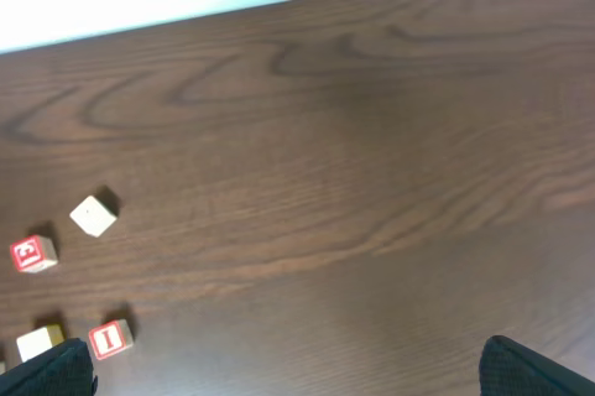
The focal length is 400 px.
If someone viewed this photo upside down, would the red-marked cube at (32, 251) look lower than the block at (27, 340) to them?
Yes.

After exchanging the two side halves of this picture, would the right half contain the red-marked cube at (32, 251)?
Yes.

